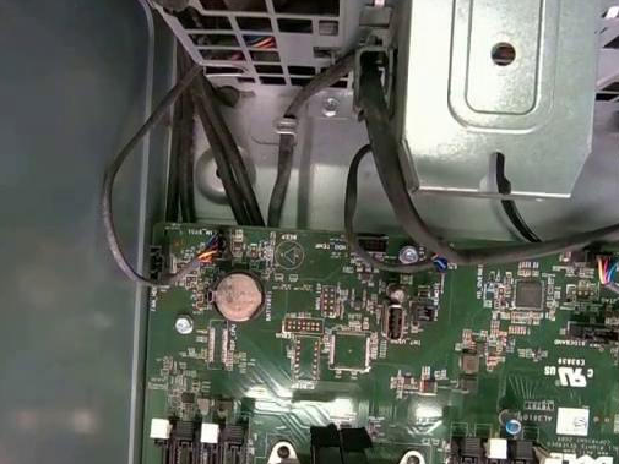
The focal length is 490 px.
- Please report the distance between the lens and the green motherboard seen at (x=347, y=351).
Options: 8.1 inches | 4.6 inches
- 8.1 inches
- Which is further into the scene, the surface at (x=173, y=338) or the surface at (x=418, y=149)?
Options: the surface at (x=173, y=338) | the surface at (x=418, y=149)
- the surface at (x=173, y=338)
- Distance between the surface at (x=463, y=11) and the surface at (x=173, y=338) please
Options: 3.6 inches | 1.1 inches | 2.0 inches | 6.5 inches
- 6.5 inches
- dist the surface at (x=4, y=91) to the green motherboard seen at (x=347, y=351)?
Options: 3.3 inches | 10.9 inches | 6.0 inches | 1.8 inches
- 6.0 inches
- Work out how far the surface at (x=463, y=11) is from the camera's viewpoint.
Options: 9.6 inches | 2.6 inches | 5.0 inches | 18.5 inches
- 5.0 inches
